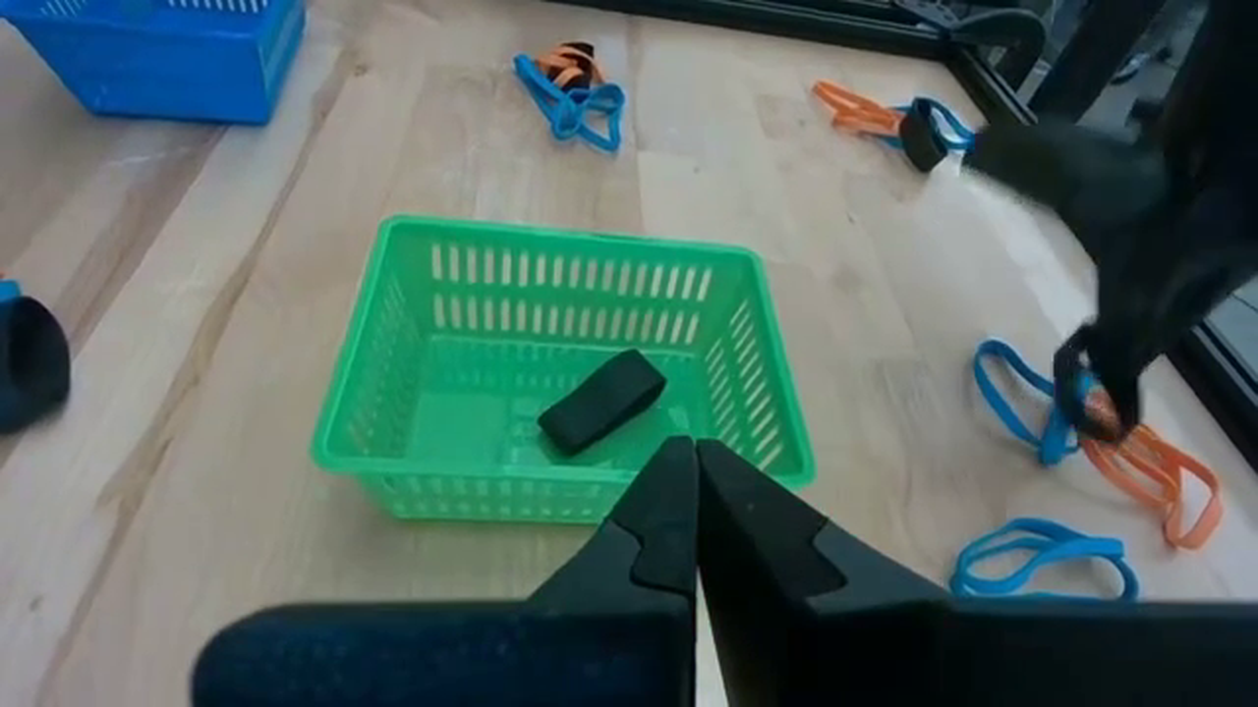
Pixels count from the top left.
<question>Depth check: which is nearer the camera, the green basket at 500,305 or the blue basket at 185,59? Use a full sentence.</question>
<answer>In this photo, of the green basket at 500,305 and the blue basket at 185,59, the one closer to the camera is the green basket.</answer>
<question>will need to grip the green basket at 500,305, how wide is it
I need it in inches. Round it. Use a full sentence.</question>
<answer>The breadth of the green basket at 500,305 is about 6 inches.</answer>
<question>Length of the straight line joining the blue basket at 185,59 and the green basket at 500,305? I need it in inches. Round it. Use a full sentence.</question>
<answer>The actual distance between the blue basket at 185,59 and the green basket at 500,305 is close to 9 inches.</answer>
